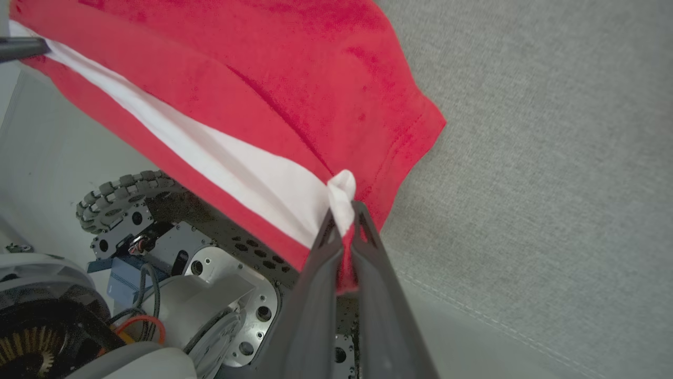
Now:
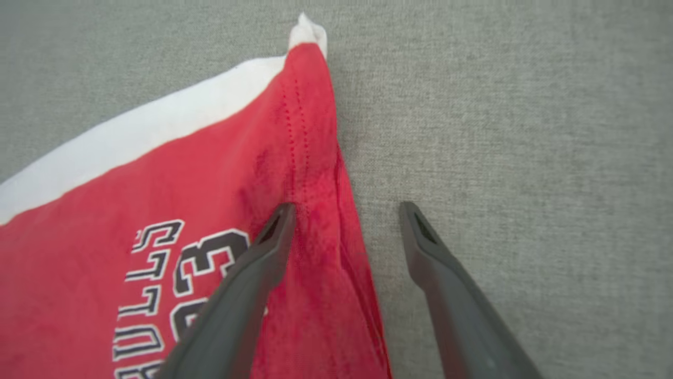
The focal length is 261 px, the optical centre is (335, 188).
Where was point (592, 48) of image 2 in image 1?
out of view
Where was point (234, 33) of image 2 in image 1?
out of view
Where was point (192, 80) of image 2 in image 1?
out of view
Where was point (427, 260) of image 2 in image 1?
on the gripper
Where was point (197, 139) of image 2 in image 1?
out of view
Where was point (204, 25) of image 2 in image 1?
out of view
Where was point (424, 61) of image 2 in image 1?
out of view
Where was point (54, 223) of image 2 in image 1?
out of view
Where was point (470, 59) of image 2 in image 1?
out of view
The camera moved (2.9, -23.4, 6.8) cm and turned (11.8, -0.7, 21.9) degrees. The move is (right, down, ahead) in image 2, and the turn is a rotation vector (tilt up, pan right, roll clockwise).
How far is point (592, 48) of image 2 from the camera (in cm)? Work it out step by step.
In image 1: out of view, so can't triangulate
Depth by eye ≈ 10.4 cm
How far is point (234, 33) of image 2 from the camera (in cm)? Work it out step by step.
In image 1: out of view, so can't triangulate
Depth by eye ≈ 14.5 cm
